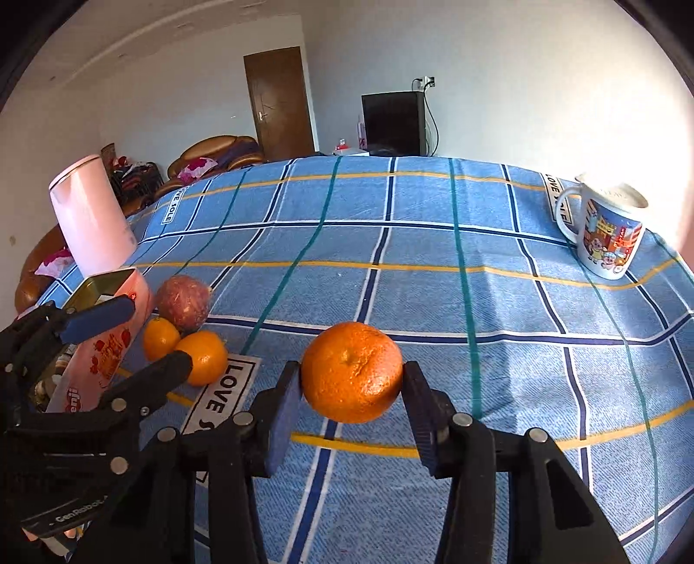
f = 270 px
The depth of the surface at 216,103 is two thousand seven hundred eighty millimetres.
The reddish-brown fruit @ 183,303 has a depth from the camera of one hundred seventy-four millimetres.
Ranking the blue checked tablecloth @ 434,243 and the surface at 472,391 by depth, the farther comes out as the blue checked tablecloth @ 434,243.
Of the surface at 542,376 and the surface at 401,385, nearest the camera position is the surface at 401,385.
